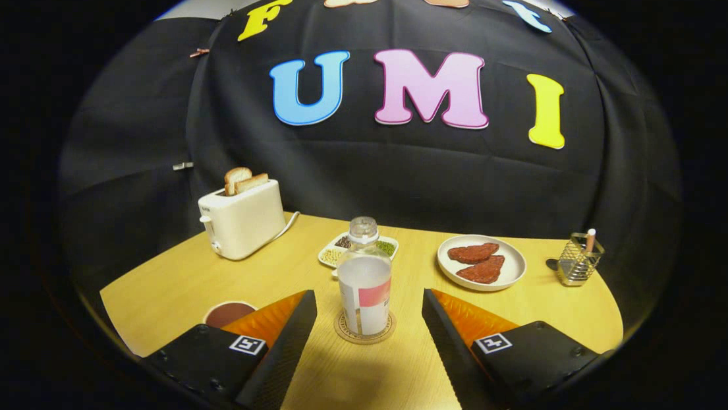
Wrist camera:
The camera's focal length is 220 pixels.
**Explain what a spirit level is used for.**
A spirit level is used to check whether a surface is perfectly horizontal or vertical.

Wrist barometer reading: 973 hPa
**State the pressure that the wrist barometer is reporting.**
The wrist barometer reports 973 hPa.

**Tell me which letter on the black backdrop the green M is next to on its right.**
The M is pink, not green; it's next to the I.

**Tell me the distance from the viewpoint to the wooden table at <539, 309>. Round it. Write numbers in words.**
twenty-four centimetres

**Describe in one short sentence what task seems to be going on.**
The gripper seems to be reaching for the bottle or cup in the middle of the table.

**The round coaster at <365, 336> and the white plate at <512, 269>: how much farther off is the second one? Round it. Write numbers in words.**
eleven centimetres

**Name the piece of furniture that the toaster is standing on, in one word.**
Table

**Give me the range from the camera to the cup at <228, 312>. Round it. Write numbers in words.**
nineteen centimetres

